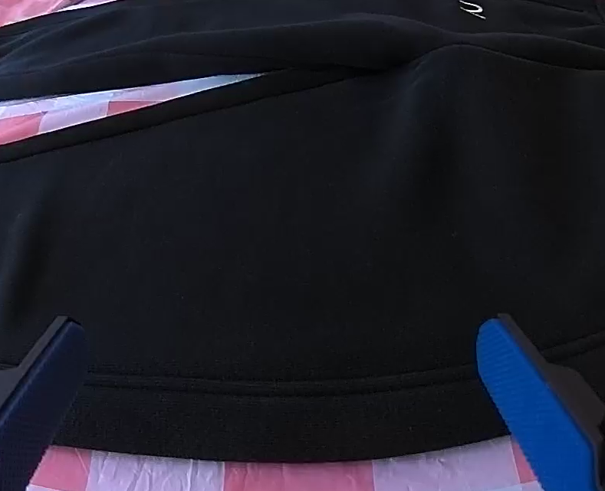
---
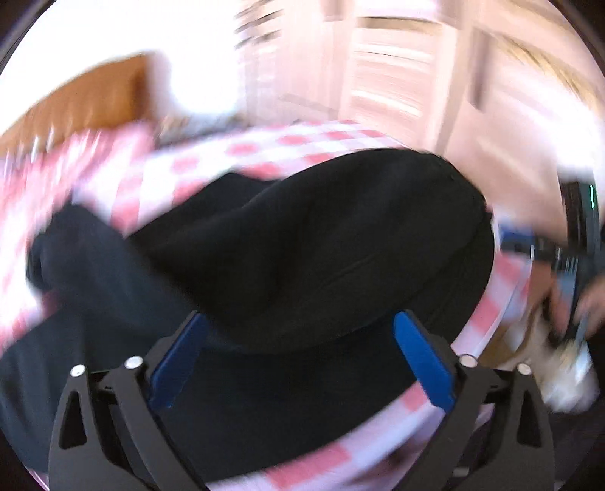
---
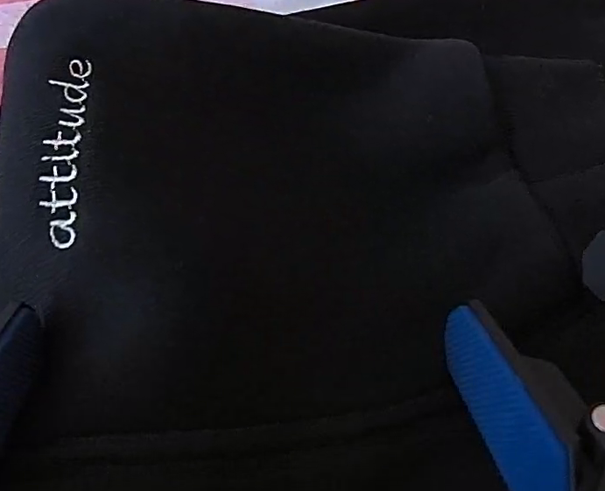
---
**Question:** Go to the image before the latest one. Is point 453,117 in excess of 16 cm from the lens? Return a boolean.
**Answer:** true

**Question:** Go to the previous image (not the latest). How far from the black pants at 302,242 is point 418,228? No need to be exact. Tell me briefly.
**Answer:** approx 14 cm

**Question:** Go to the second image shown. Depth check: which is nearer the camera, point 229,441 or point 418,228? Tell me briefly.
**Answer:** Point 229,441 is nearer.

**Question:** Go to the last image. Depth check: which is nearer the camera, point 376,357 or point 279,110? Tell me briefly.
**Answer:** Point 376,357 is in front.

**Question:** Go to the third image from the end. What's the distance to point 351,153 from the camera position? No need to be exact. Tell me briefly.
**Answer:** Maybe 28 cm.

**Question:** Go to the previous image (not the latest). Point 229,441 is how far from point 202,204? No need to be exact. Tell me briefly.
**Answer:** Approximately 24 cm.

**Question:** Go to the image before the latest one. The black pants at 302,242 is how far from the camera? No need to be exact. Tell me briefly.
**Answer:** 22 cm from the camera.

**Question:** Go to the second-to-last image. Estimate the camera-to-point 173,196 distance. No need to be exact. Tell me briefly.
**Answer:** The camera is 29 cm from point 173,196.

